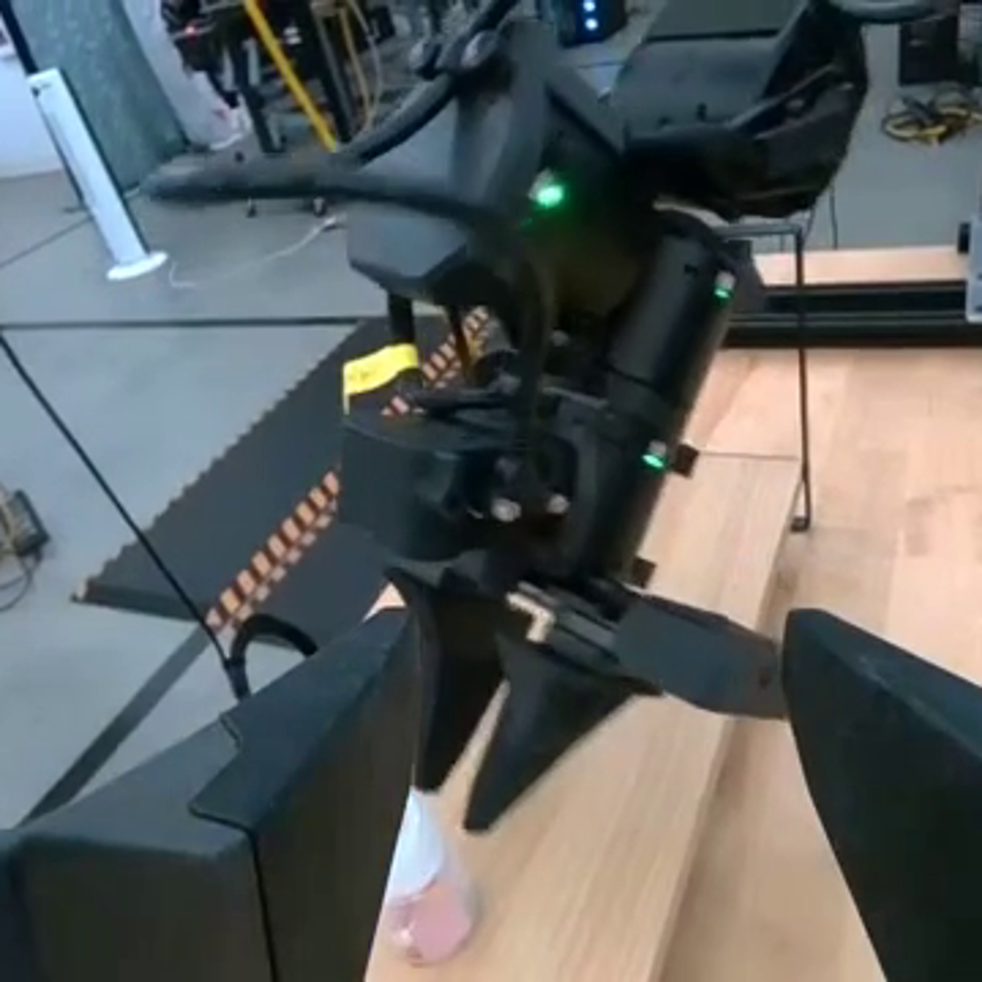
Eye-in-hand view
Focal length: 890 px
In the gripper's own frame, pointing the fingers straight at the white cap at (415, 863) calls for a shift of 4 cm to the left and 15 cm down.
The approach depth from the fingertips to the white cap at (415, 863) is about 13 cm.
